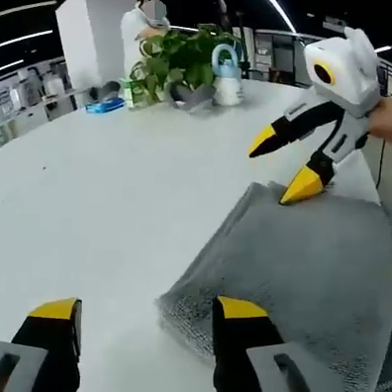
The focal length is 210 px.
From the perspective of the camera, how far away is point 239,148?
1.195 ft

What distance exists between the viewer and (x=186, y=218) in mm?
222

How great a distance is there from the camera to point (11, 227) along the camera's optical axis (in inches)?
8.15

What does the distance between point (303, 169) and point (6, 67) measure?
22.774ft

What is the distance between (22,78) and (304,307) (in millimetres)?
6964

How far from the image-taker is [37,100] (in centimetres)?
229.7

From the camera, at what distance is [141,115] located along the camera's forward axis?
23.37 inches

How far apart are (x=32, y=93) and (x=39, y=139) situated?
2.919m

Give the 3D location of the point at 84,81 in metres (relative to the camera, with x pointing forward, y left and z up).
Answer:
(2.734, 1.729, 1.939)

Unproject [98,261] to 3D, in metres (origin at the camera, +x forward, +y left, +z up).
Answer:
(0.175, 0.090, -0.062)

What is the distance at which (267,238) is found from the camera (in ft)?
0.595

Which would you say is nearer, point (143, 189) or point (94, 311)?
point (94, 311)

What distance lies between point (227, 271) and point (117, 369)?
0.111 metres

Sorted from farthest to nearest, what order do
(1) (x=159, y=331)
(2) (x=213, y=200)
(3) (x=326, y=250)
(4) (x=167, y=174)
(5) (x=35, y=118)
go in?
(5) (x=35, y=118) > (4) (x=167, y=174) > (2) (x=213, y=200) > (3) (x=326, y=250) > (1) (x=159, y=331)

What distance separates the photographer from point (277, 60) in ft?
18.067

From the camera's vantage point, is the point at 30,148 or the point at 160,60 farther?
the point at 160,60

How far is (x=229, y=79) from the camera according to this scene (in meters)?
0.587
